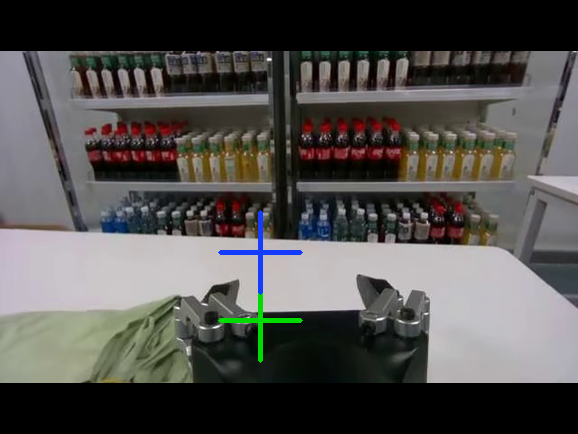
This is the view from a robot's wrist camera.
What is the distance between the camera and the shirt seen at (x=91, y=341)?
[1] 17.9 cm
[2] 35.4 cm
[2] 35.4 cm
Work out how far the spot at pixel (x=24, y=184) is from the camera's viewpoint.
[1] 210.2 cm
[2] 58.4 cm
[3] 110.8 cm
[1] 210.2 cm
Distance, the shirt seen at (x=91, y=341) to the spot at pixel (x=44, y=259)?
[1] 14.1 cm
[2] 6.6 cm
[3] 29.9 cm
[3] 29.9 cm
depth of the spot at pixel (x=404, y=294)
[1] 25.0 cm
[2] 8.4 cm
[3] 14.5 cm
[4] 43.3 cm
[4] 43.3 cm
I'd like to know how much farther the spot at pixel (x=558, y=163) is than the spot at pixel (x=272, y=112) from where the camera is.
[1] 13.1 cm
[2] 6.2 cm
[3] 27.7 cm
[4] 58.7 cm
[4] 58.7 cm
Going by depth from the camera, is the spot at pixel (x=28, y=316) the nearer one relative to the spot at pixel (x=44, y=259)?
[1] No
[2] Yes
[2] Yes
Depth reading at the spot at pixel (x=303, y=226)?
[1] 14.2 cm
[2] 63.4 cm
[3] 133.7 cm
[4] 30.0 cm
[3] 133.7 cm
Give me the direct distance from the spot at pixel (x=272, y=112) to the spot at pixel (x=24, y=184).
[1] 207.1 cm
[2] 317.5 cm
[1] 207.1 cm
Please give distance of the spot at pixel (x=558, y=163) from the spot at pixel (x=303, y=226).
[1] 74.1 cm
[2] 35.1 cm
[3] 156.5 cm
[3] 156.5 cm
